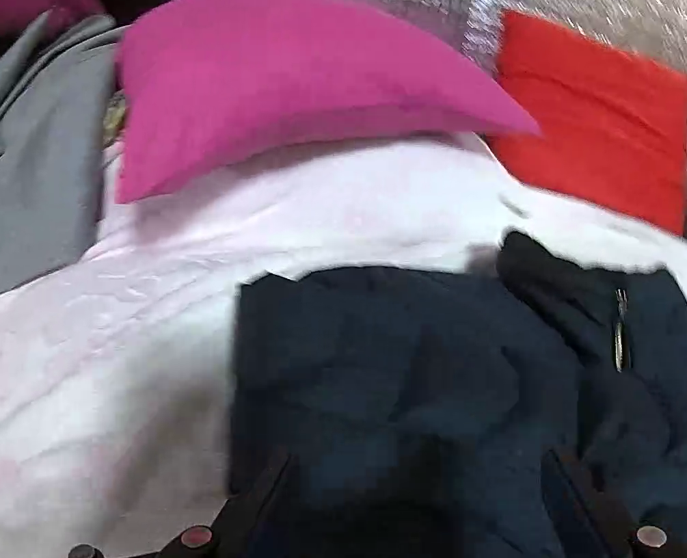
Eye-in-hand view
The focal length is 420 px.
Prompt: Tell me if the surface at 100,161 is nearer to the camera than 600 millimeters. Yes or no?
Response: yes

Prompt: What's the depth to the surface at 191,490? No need to be exact.
Response: 189 millimeters

Prompt: Depth-wise, the surface at 360,215 or the surface at 445,13: which comes first?
Response: the surface at 360,215

Prompt: Estimate depth: the surface at 213,425. No need to be exact.
Response: 222 millimeters

Prompt: How far into the scene is the surface at 67,381, counting from the camera? No need to be exact.
Response: 233 millimeters

